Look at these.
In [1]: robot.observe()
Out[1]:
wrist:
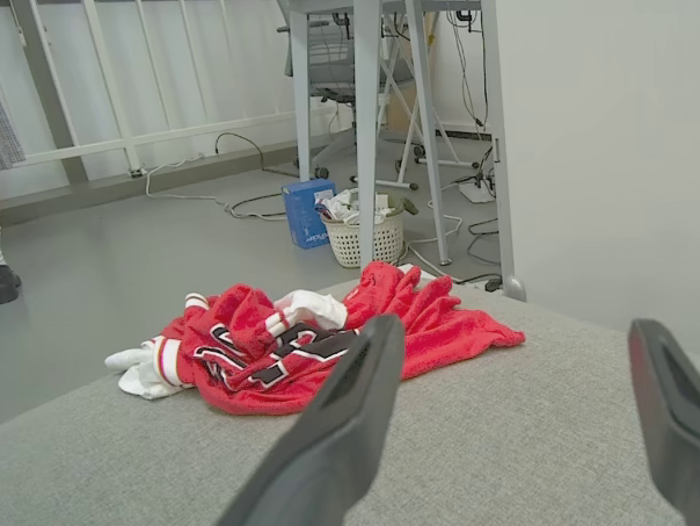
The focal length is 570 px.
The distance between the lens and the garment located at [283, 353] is 0.42 m.
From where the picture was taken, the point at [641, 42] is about 0.55 m away.
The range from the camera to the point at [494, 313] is 0.51 m.
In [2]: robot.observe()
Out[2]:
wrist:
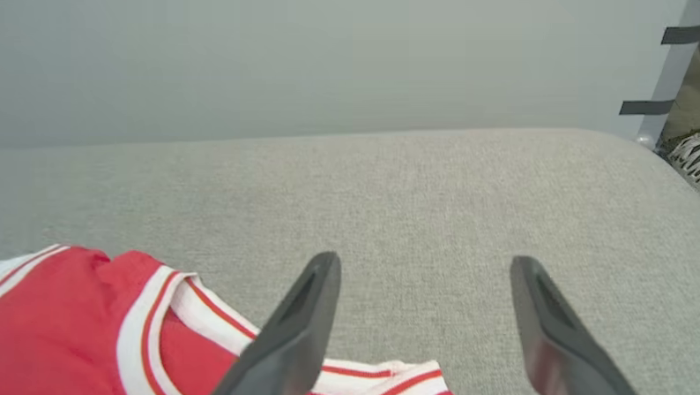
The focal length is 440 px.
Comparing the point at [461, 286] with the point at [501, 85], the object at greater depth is the point at [501, 85].
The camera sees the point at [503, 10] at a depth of 0.48 m.
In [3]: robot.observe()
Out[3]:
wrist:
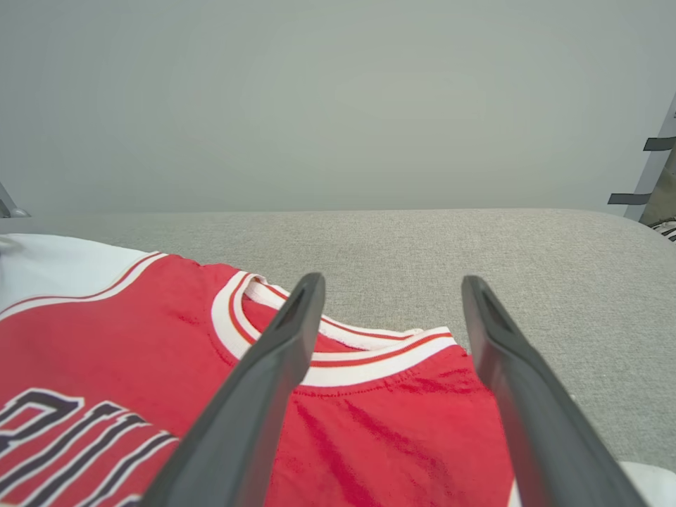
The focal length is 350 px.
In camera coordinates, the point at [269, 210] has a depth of 0.65 m.
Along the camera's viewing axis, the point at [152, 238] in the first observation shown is 2.32 m out.
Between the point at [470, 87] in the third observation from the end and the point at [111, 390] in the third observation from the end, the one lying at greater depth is the point at [470, 87] in the third observation from the end.
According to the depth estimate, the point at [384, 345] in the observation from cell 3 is 0.22 m from the camera.
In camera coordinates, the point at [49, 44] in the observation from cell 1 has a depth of 2.73 m.
